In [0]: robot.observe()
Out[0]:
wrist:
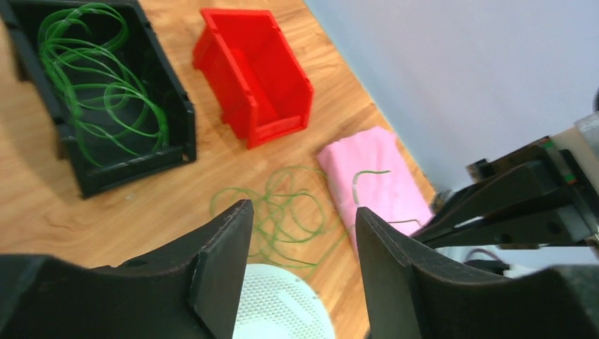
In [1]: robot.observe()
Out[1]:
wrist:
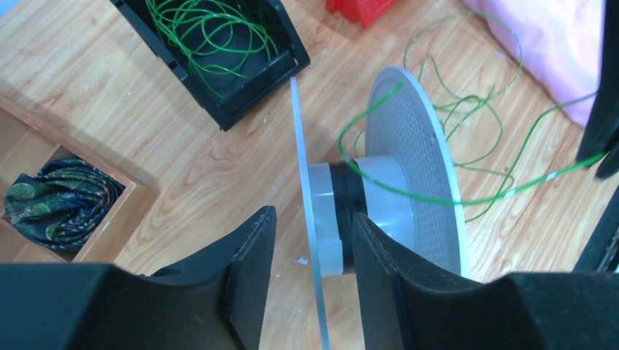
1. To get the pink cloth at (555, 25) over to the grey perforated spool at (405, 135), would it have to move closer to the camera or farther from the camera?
closer
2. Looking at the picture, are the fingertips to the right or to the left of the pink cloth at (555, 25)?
left
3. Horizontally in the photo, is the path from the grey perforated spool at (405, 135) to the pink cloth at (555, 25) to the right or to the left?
right
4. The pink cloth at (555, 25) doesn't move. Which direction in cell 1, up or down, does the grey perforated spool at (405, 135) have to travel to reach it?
up
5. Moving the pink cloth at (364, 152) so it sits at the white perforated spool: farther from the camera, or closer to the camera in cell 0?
closer
